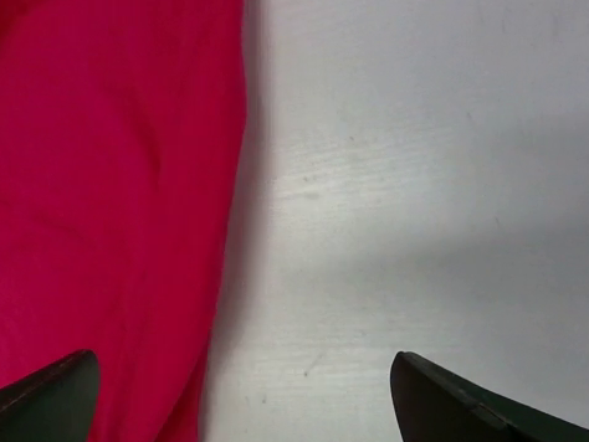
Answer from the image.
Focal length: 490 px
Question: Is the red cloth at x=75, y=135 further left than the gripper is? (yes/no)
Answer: yes

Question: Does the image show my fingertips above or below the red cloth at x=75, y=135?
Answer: below

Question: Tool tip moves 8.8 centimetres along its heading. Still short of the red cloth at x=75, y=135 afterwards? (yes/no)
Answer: yes

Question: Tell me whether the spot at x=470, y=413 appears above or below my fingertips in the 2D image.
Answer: below

